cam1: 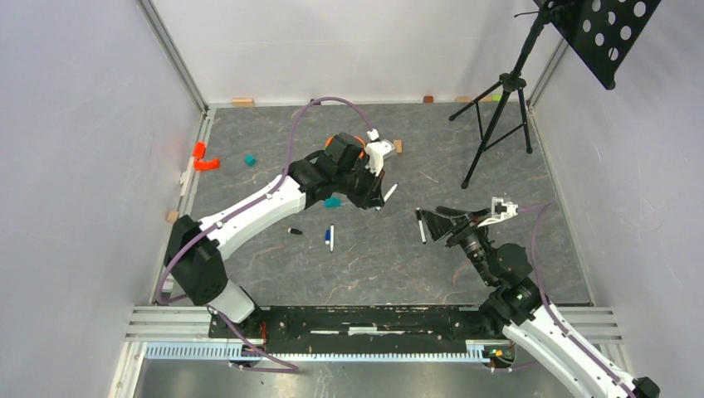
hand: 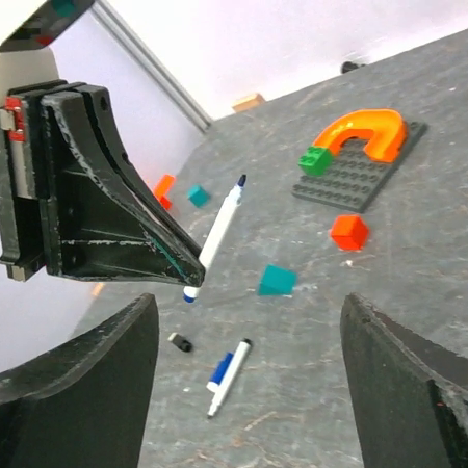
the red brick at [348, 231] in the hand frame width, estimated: 39 millimetres
